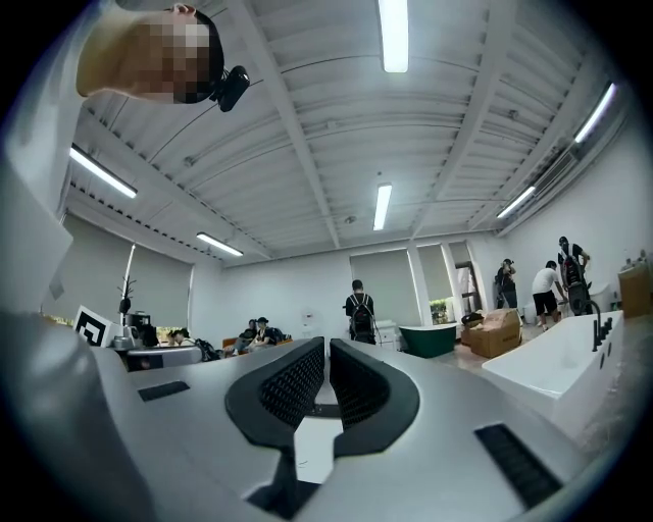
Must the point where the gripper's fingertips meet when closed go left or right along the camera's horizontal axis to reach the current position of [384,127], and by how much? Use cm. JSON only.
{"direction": "right", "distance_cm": 59.8}

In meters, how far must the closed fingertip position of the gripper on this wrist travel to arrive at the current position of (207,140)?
2.107

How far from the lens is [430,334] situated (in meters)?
2.419

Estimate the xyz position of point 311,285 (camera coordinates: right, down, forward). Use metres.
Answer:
(-0.411, 0.568, 3.843)

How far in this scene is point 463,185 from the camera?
198.6 cm

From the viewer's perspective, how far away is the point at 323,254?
159.58 inches

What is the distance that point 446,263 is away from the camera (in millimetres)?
3409

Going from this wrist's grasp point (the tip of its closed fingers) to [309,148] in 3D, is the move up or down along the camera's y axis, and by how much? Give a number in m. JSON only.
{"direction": "up", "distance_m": 1.340}

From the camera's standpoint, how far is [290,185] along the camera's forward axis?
77.98 inches

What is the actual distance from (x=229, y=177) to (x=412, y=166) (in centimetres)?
247.2

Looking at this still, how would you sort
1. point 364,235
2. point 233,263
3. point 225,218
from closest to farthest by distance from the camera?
point 225,218 → point 364,235 → point 233,263

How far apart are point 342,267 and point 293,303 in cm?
153.5

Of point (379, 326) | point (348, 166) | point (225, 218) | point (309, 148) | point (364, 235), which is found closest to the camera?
point (309, 148)

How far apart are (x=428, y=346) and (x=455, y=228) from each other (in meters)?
2.993

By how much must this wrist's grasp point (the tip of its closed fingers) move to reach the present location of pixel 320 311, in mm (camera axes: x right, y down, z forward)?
(-164, 1101, 3501)

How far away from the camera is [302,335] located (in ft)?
11.413

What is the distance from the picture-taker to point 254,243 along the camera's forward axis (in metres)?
3.399

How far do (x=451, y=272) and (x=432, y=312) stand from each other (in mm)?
1119

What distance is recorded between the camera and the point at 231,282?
428.5 cm

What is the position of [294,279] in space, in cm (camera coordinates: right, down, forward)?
(-88.2, 42.9, 396.8)

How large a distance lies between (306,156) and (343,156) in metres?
0.473

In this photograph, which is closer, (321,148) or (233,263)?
(321,148)

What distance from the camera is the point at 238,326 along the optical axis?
12.487ft

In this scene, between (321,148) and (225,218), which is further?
(225,218)

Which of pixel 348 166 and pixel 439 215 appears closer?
pixel 348 166

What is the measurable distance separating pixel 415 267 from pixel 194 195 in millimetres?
4678

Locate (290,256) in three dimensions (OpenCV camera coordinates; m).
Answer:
(-1.003, -0.190, 4.020)
